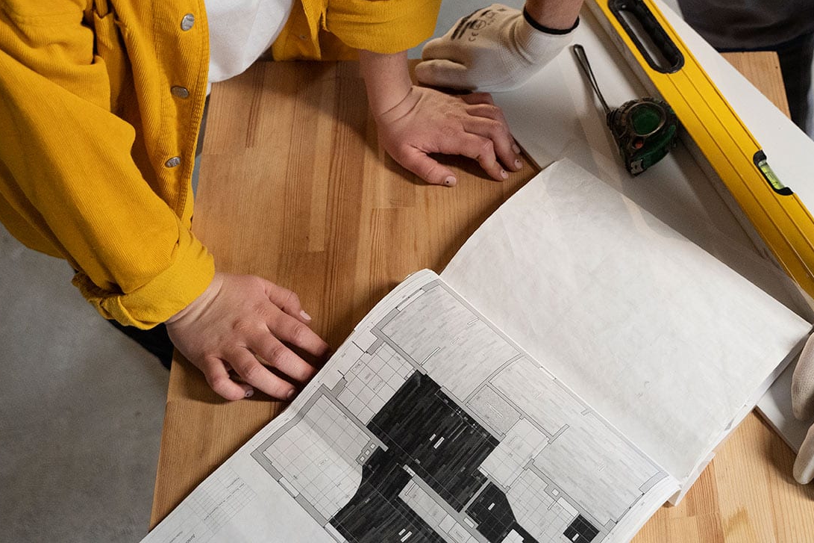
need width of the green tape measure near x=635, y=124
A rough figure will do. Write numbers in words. six centimetres
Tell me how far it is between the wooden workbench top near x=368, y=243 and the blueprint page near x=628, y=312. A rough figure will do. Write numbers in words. twenty-five centimetres
